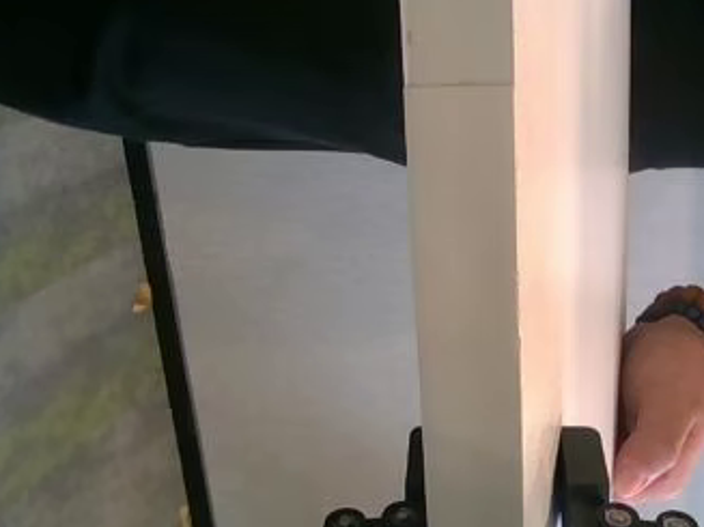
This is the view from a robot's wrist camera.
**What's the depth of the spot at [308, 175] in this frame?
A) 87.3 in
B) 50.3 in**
B

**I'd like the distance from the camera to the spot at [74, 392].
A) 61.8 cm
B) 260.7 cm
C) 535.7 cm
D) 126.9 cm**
D

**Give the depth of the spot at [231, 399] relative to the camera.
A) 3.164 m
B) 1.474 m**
B

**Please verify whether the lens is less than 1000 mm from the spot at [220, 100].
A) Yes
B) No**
A

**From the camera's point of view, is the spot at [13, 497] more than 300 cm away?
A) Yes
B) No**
B

